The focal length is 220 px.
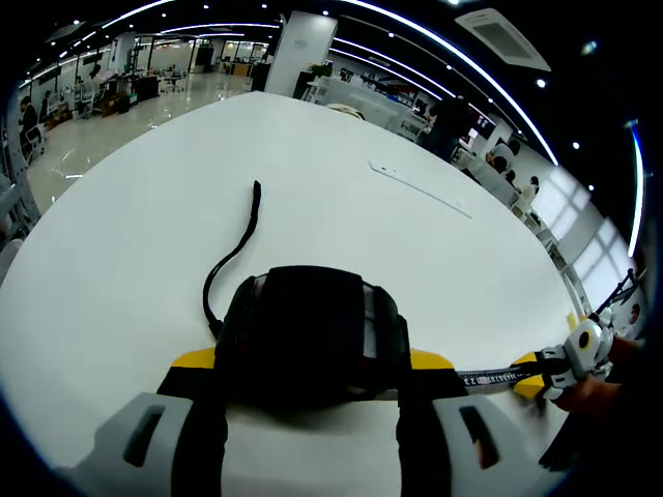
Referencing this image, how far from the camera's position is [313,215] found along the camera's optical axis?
0.235 meters

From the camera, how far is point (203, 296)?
13.0cm

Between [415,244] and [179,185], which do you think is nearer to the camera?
[179,185]

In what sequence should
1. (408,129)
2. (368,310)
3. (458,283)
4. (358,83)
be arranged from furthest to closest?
(358,83) → (408,129) → (458,283) → (368,310)

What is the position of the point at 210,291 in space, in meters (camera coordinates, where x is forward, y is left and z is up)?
(0.142, 0.080, -0.028)

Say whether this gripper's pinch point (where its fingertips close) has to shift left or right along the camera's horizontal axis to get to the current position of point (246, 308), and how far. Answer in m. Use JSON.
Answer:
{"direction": "left", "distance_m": 0.033}

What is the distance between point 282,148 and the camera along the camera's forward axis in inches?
13.20

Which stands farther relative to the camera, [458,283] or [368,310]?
[458,283]

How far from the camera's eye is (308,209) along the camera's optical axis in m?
0.240

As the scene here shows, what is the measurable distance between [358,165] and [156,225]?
34.9 cm

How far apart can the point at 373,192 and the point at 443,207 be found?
0.646 feet

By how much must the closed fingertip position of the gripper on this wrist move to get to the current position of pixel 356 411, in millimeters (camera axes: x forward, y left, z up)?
(1, -20, -47)

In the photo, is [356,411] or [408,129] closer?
[356,411]

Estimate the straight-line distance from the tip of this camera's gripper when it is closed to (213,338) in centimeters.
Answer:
7.3

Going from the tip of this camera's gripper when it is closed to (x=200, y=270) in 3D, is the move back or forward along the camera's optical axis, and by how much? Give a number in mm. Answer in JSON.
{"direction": "forward", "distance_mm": 33}

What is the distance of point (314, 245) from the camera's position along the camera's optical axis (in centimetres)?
20.5

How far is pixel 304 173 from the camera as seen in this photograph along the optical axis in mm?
294

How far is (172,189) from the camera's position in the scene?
0.634ft

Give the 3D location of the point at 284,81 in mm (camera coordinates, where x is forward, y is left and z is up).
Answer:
(3487, 785, 3599)

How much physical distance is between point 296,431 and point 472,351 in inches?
7.66

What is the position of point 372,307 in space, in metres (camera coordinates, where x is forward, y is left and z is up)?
(0.079, -0.019, -0.020)

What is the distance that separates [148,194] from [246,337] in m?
0.218

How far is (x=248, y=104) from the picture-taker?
52.0 centimetres

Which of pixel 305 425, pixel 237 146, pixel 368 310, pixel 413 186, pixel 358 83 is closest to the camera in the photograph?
pixel 368 310

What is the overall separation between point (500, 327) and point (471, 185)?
2.609 feet

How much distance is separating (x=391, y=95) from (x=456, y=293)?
5645 millimetres

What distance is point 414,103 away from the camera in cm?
436.0
